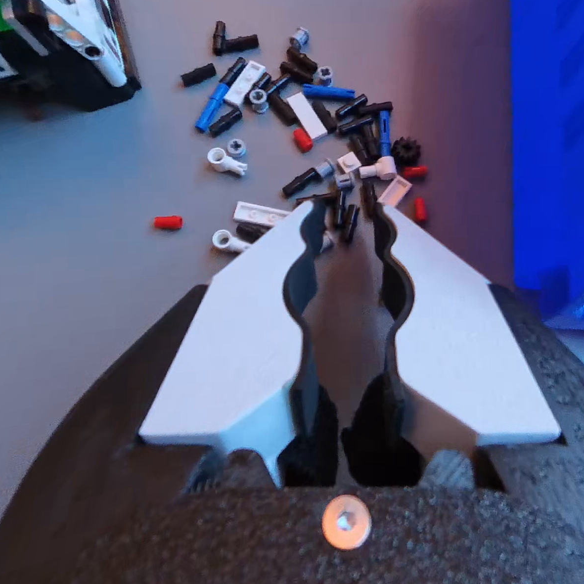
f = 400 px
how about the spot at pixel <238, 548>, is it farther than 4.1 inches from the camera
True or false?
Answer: False.
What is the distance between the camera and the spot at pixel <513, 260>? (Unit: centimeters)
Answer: Depth: 15.7 centimeters.
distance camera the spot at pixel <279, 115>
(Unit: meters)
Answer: Estimated at 0.179 meters.
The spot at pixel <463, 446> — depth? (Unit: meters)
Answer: Around 0.063 meters.
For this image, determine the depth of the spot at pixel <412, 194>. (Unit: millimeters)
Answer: 166 millimeters from the camera.
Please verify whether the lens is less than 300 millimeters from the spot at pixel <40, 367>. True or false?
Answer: True.
